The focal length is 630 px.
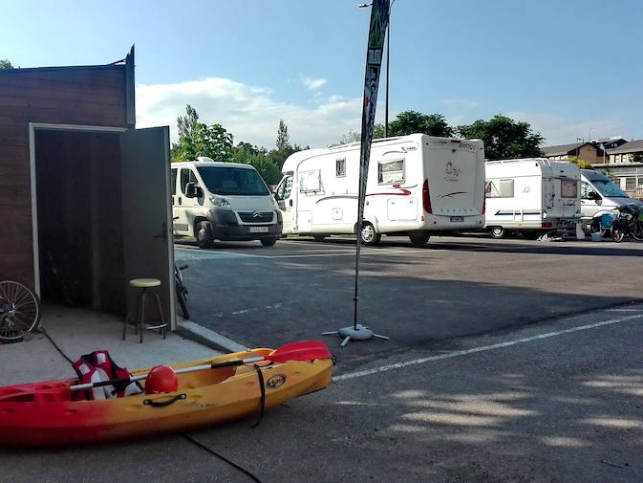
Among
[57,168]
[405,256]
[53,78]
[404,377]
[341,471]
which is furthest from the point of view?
[405,256]

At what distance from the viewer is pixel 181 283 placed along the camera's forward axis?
7.70m

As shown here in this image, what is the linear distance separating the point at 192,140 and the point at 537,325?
36238mm

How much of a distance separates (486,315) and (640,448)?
4.06 metres

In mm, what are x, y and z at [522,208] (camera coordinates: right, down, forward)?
(6578, -1096, 20475)

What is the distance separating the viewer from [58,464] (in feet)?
11.8

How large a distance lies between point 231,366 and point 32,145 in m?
4.03

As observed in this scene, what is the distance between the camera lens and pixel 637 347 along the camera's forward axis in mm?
6063

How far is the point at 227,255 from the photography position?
13985 millimetres

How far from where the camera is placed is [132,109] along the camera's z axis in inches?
296

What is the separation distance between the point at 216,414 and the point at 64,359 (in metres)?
2.74

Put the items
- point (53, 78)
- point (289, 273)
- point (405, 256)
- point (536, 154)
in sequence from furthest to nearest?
point (536, 154) → point (405, 256) → point (289, 273) → point (53, 78)

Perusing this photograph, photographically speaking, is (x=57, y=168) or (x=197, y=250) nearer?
(x=57, y=168)

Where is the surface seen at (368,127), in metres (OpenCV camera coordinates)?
(0.47, -1.15, 6.33)

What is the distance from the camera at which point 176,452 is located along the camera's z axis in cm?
376

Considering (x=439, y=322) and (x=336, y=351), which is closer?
(x=336, y=351)

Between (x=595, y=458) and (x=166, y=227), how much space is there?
4.97 m

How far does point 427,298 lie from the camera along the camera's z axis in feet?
28.7

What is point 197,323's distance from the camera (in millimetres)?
7310

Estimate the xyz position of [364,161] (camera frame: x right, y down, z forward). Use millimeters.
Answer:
(442, -826, 6432)

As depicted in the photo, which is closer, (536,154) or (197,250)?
(197,250)

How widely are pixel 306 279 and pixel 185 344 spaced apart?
4.13 m

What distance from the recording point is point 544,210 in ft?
65.3
